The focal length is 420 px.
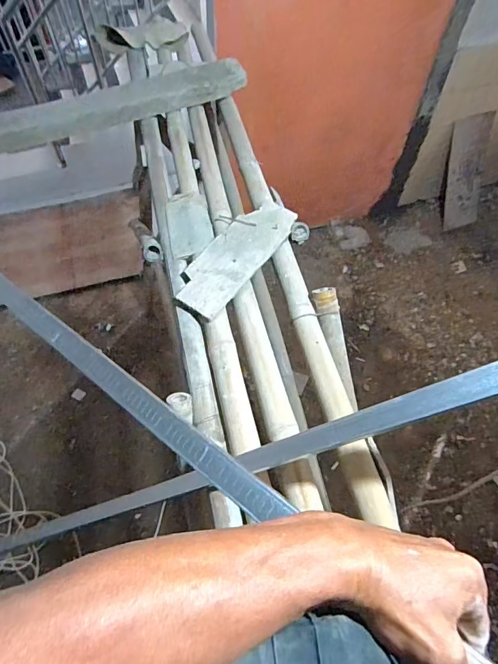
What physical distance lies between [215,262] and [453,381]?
1.891 ft

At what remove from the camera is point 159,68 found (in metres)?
1.426

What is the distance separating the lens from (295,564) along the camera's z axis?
0.777 feet

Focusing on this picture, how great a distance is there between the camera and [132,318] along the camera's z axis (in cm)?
279.7

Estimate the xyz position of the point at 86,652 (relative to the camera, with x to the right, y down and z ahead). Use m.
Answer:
(-0.065, 0.128, 0.169)

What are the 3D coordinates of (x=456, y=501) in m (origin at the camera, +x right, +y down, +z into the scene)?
(1.086, 0.889, 2.219)

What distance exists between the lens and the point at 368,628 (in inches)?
9.93

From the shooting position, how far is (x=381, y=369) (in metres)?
2.444

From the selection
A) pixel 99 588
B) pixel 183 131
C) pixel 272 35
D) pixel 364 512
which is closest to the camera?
pixel 99 588

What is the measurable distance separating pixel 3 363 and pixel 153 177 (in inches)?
76.11

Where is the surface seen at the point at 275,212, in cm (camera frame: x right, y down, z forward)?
(6.6, -29.5, 104.2)

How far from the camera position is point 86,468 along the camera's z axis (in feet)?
8.002

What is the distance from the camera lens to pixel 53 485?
236.2cm

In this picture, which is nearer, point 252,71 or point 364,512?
point 364,512

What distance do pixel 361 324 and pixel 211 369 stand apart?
6.824ft

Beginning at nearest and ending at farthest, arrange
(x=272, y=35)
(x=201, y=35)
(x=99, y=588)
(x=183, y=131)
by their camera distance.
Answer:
(x=99, y=588) → (x=183, y=131) → (x=201, y=35) → (x=272, y=35)

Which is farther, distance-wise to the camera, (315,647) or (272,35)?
(272,35)

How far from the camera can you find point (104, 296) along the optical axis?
282.1 cm

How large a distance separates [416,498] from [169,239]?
6.385 feet

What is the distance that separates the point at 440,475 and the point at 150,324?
194.2cm

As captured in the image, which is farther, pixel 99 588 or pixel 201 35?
pixel 201 35

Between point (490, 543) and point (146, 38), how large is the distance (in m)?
2.690

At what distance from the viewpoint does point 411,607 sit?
249 mm
